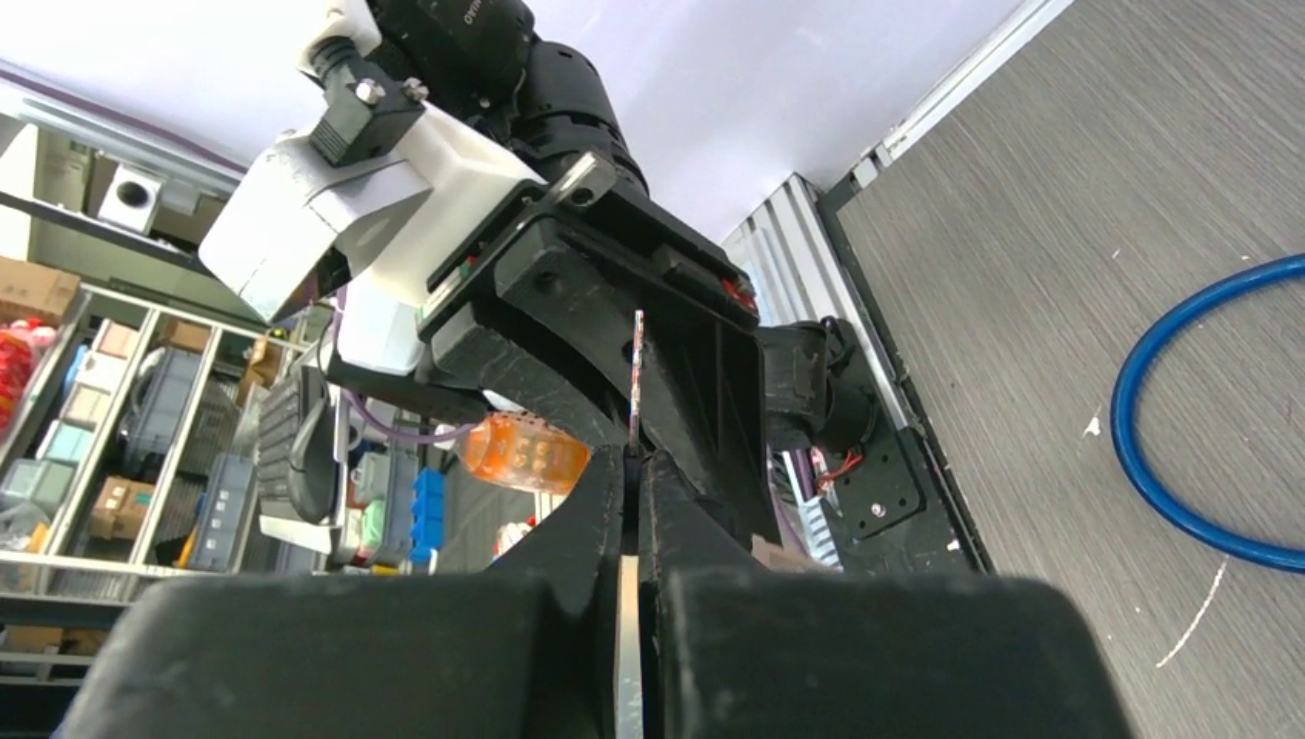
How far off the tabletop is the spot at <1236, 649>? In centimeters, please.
About 0.0 cm.
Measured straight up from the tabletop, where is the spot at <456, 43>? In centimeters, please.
About 44.0 cm.
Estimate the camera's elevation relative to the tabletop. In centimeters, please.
About 47.4 cm.
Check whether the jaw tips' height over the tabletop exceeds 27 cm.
Yes.
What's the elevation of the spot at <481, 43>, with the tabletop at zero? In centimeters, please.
About 43.3 cm.
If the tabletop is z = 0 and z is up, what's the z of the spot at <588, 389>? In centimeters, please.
About 38.1 cm.
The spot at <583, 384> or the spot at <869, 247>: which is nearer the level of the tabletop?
The spot at <869, 247>.
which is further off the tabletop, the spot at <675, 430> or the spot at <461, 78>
The spot at <461, 78>.
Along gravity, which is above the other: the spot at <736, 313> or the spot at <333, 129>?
The spot at <333, 129>.
